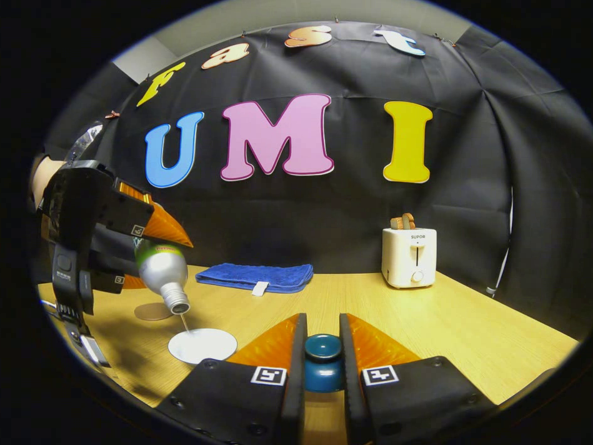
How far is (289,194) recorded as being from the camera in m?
0.653

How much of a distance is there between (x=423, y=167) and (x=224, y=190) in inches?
26.99

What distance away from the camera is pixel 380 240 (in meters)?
0.643

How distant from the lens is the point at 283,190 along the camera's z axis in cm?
65.4

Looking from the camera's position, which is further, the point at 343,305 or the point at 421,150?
the point at 421,150

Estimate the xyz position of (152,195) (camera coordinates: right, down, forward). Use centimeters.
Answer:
(-65.7, -14.2, 73.0)

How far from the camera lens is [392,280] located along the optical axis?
18.34 inches

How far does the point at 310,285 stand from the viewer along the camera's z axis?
0.576 meters

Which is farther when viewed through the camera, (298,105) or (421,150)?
(298,105)

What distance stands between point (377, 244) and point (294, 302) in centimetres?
37.4

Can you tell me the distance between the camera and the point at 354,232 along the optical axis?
64.9 cm

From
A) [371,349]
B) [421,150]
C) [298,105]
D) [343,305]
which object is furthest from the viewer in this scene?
[298,105]

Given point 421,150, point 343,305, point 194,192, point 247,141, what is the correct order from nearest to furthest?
point 343,305 < point 421,150 < point 247,141 < point 194,192

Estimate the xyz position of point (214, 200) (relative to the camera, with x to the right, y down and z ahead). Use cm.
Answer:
(-30.5, -9.4, 69.8)

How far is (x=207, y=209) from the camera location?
0.710m

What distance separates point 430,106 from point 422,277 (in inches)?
24.80

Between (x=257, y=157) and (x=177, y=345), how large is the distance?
62.9 cm

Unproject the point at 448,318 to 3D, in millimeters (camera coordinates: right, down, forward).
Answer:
(270, 199, 244)

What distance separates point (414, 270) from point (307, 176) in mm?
450

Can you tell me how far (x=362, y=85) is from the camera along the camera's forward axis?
0.505 metres

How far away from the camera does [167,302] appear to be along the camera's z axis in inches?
7.39

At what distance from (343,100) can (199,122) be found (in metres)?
0.555
